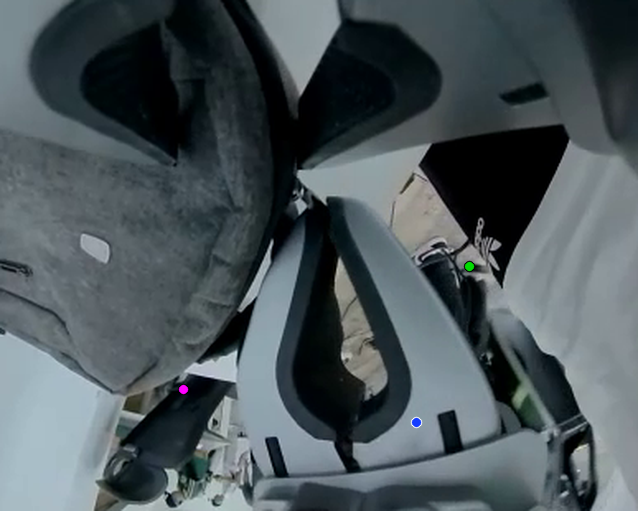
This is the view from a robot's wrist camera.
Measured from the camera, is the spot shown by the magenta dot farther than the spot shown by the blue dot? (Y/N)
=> Y
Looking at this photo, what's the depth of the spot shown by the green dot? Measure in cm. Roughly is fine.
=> 129
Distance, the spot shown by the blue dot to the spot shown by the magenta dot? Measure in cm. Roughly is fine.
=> 107
